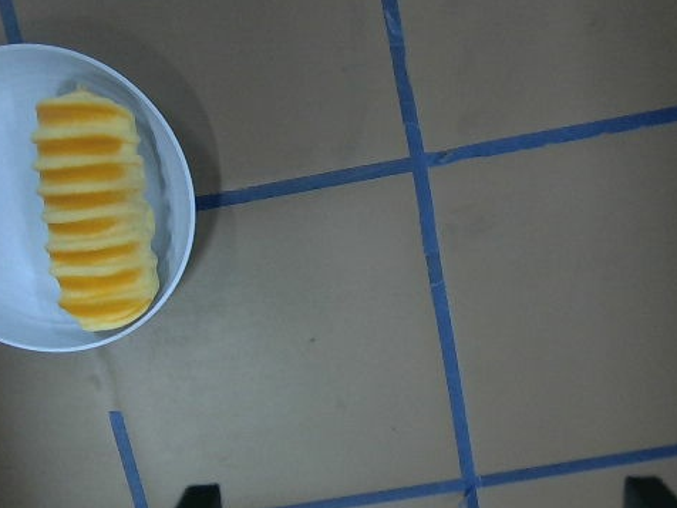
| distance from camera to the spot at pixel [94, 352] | 18.9 in |
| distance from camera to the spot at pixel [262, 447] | 19.2 in |
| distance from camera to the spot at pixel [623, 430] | 18.4 in |
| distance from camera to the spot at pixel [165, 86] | 17.3 in |
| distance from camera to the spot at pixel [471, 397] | 18.5 in |
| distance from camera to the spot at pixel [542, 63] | 16.5 in |
